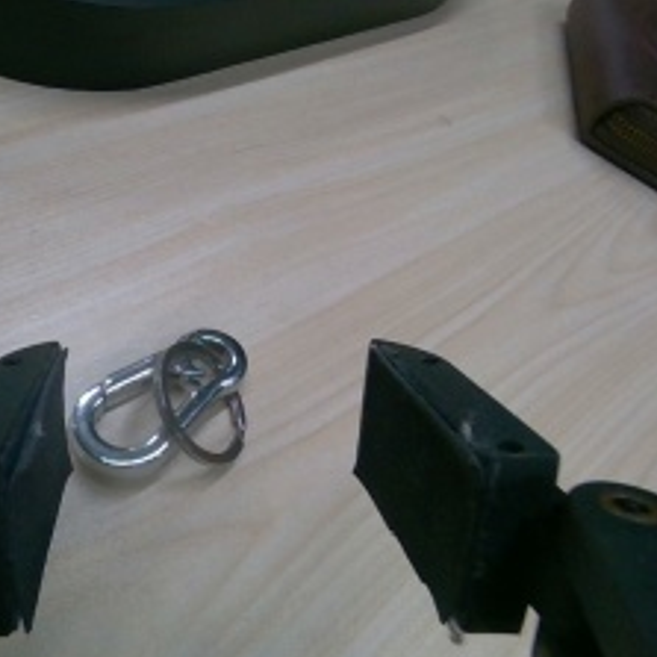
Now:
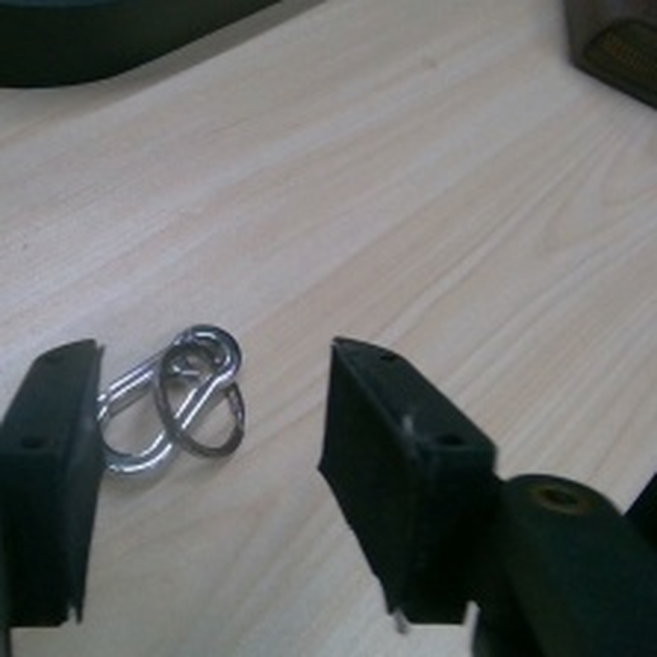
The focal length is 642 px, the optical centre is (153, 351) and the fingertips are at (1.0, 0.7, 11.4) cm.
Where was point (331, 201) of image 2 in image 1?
[344, 232]
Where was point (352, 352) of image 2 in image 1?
[392, 354]
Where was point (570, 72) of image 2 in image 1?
[577, 147]
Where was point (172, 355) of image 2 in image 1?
[175, 354]
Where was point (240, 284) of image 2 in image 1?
[248, 298]
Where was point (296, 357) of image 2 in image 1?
[301, 376]
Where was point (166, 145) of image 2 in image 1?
[184, 158]
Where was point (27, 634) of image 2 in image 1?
out of view
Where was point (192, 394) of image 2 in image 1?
[193, 397]
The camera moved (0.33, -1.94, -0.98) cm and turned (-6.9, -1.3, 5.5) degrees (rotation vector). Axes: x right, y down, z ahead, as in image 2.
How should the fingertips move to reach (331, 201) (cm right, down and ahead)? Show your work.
Match in image 1: (344, 232)
Lens distortion: small
With the camera's turn undone = (344, 232) rotated by (6.9, 1.3, -5.5) degrees = (350, 129)
Disparity in y = 129 - 201 = -72 px
Pixels from centre = 129 - 351 = -222 px
Depth = (focal length * move down - pixels from centre * move ahead) / disparity = (642 * (-1.94) - (-222) * (-0.98)) / (-72) = (-1245.48 - 217.56) / (-72) = -1463.04 / (-72) = 20.3 cm
Right of the camera = (x - centre x) * depth / focal length = (331 - 153) * 20.3 / 642 = 5.6 cm
Down from the camera = (y - centre y) * depth / focal length = (201 - 351) * 20.3 / 642 = -4.7 cm
Offset = (right, down, depth) - fingertips = (5.6, -4.7, 20.3) - (1.0, 0.7, 11.4) = (4.6, -5.4, 8.9) cm
If I closed now, would that point be between the fingertips? no
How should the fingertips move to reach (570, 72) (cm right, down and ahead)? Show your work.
Match in image 1: (577, 147)
Lens distortion: small
With the camera's turn undone = (577, 147) rotated by (6.9, 1.3, -5.5) degrees = (594, 10)
Disparity in y = 10 - 72 = -62 px
Pixels from centre = 10 - 351 = -341 px
Depth = (focal length * move down - pixels from centre * move ahead) / disparity = (642 * (-1.94) - (-341) * (-0.98)) / (-62) = (-1245.48 - 334.18) / (-62) = -1579.66 / (-62) = 25.5 cm
Right of the camera ≈ 16.7 cm
Down from the camera ≈ -11.2 cm
Offset = (right, down, depth) - fingertips = (16.7, -11.2, 25.5) - (1.0, 0.7, 11.4) = (15.7, -11.9, 14.1) cm
If I closed now, would that point be between the fingertips? no
